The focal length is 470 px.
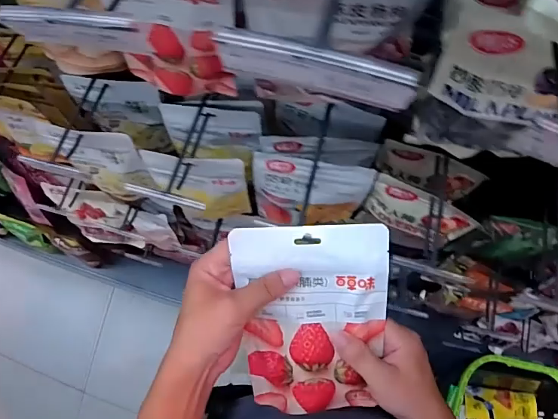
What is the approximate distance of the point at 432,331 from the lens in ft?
3.352

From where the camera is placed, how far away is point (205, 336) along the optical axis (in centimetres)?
36.6

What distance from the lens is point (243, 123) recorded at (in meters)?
0.624

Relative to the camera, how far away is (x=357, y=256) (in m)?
0.381

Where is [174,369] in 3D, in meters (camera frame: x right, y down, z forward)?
(-0.087, 0.133, 0.365)

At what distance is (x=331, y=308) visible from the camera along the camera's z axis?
40.0cm

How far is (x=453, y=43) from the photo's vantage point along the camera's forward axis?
34.5 centimetres

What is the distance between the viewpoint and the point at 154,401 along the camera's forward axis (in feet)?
1.197

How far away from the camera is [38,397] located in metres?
1.337

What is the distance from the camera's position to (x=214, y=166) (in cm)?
59.5

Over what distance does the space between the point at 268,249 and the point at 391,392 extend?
0.559 ft

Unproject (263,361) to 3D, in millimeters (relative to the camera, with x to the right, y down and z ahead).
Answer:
(-16, 147, 434)

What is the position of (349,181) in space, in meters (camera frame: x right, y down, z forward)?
(0.093, -0.037, 0.607)
